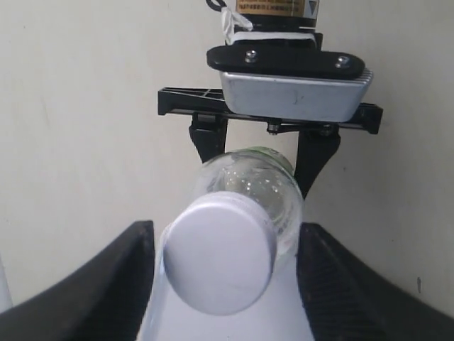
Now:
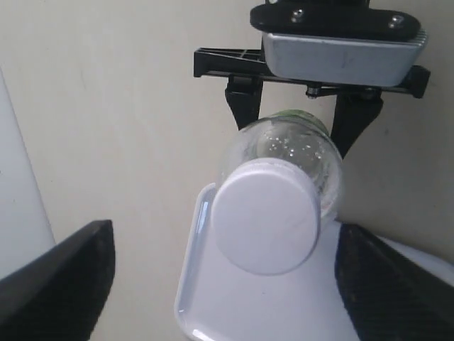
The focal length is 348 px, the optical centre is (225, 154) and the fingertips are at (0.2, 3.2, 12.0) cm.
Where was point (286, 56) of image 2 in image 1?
[242, 94]
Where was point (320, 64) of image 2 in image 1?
[274, 101]
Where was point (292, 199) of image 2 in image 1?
[245, 234]
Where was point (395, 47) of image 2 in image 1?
[342, 85]
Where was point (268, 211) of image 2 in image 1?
[222, 245]
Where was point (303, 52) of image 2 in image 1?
[257, 89]
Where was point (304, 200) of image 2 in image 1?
[257, 234]
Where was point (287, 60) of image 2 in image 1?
[243, 98]
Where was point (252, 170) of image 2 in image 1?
[206, 203]
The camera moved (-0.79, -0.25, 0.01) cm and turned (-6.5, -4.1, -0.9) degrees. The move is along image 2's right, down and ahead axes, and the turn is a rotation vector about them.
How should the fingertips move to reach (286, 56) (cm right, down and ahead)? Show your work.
In image 1: (242, 94)
Lens distortion: small
With the camera's turn undone = (242, 94) rotated by (6.5, 4.1, 0.9) degrees = (269, 52)
Disparity in x = 269 - 286 = -17 px
Pixels from centre = 269 - 225 = 44 px
Depth = (focal length · move right - pixels from centre · move ahead) / disparity = (348 · (-0.79) - 44 · 0.01) / (-17) = (-274.92 - 0.44) / (-17) = -275.36 / (-17) = 16.2 cm
Right of the camera = (x - centre x) · depth / focal length = (286 - 225) · 16.2 / 348 = 2.8 cm
Down from the camera = (y - centre y) · depth / focal length = (56 - 154) · 16.2 / 348 = -4.6 cm
From the fingertips = (right, down, depth) - fingertips = (2.8, -4.6, 16.2) - (0.2, 3.2, 12.0) = (2.6, -7.8, 4.2) cm
Between the fingers? no
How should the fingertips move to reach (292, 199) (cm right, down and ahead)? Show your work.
In image 1: (245, 234)
Lens distortion: small
With the camera's turn undone = (245, 234) rotated by (6.5, 4.1, 0.9) degrees = (269, 194)
Disparity in x = 269 - 292 = -23 px
Pixels from centre = 269 - 225 = 44 px
Depth = (focal length · move right - pixels from centre · move ahead) / disparity = (348 · (-0.79) - 44 · 0.01) / (-23) = (-274.92 - 0.44) / (-23) = -275.36 / (-23) = 12.0 cm
Right of the camera = (x - centre x) · depth / focal length = (292 - 225) · 12.0 / 348 = 2.3 cm
Down from the camera = (y - centre y) · depth / focal length = (199 - 154) · 12.0 / 348 = 1.6 cm
From the fingertips = (right, down, depth) - fingertips = (2.3, 1.6, 12.0) - (0.2, 3.2, 12.0) = (2.1, -1.6, 0.0) cm
Between the fingers? maybe
